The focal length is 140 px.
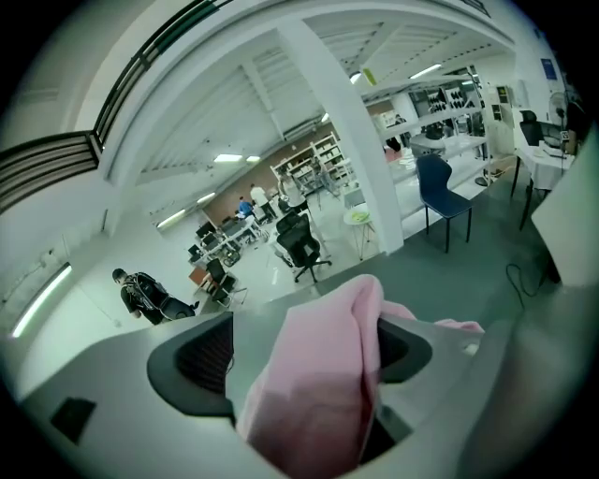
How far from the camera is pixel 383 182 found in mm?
1071

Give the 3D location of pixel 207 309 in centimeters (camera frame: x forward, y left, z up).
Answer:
(275.7, 212.8, -156.1)

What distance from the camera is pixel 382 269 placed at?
4.609 ft

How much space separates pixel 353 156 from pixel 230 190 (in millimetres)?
5831

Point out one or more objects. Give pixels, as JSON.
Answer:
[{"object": "pink cloth", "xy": [318, 383]}]

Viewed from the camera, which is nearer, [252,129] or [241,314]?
[241,314]

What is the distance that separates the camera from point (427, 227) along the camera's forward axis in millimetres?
1222

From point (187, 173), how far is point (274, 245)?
8.363ft

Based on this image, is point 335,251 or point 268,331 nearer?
point 268,331

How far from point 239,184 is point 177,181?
3.08m

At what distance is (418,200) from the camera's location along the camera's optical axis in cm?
134.0

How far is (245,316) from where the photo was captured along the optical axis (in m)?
2.01

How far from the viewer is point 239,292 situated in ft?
10.34

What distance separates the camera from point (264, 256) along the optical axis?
4.00 metres

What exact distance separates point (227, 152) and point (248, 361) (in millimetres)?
4659

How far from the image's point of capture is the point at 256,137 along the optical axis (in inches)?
140.55

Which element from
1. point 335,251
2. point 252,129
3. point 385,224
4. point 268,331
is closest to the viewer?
point 385,224

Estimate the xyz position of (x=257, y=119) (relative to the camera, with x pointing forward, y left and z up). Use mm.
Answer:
(2519, 932, 2743)
